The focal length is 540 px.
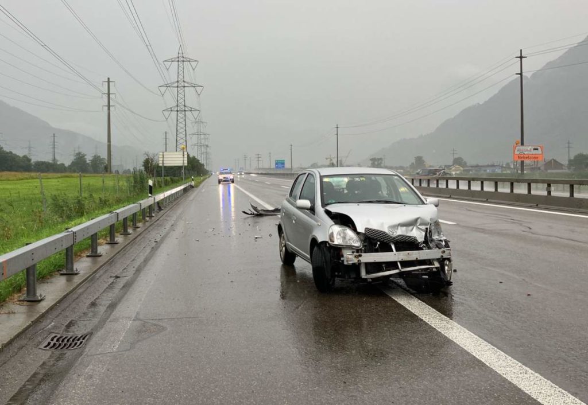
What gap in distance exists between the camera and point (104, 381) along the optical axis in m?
3.90

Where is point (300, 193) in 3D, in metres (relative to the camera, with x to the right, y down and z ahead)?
(0.09, -0.15, 8.23)

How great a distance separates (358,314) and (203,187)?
165 feet

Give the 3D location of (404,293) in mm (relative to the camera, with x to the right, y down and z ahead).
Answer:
(1345, 1108, 6531)

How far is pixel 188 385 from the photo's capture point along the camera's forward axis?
3.80 meters

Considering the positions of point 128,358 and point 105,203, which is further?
point 105,203

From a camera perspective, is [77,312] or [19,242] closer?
[77,312]

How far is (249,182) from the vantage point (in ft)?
222

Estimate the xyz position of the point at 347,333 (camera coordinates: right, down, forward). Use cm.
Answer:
(49, 121, 495)

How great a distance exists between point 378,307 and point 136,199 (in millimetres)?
20021

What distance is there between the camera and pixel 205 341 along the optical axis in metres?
4.81

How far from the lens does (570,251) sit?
9.48m

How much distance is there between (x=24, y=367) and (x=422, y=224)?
440cm

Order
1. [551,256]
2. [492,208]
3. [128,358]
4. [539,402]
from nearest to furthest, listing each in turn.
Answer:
1. [539,402]
2. [128,358]
3. [551,256]
4. [492,208]

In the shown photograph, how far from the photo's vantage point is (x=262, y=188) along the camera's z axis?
147ft

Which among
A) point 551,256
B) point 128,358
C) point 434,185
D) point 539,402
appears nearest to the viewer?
point 539,402

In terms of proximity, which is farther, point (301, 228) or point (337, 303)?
point (301, 228)

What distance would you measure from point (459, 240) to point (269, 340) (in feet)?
24.1

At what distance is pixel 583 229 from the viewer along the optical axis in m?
12.9

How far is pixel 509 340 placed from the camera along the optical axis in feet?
15.1

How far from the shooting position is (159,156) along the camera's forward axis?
4859 cm

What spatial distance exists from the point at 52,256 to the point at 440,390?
7748 mm

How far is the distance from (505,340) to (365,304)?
1717mm
